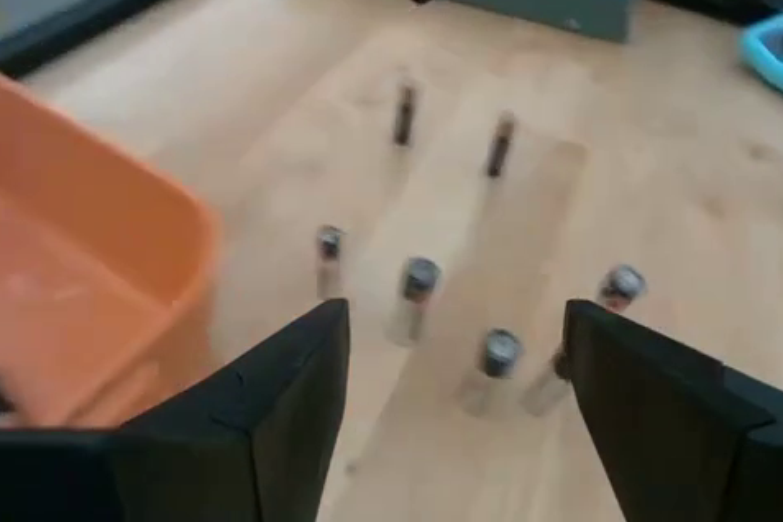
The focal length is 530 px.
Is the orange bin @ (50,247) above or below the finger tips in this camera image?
Above.
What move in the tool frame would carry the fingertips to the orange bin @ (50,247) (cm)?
Left 18.5 centimetres, down 3.7 centimetres, forward 13.8 centimetres.
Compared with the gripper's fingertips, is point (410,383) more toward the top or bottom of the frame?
Bottom.
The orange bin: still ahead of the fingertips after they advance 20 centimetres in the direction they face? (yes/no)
No.
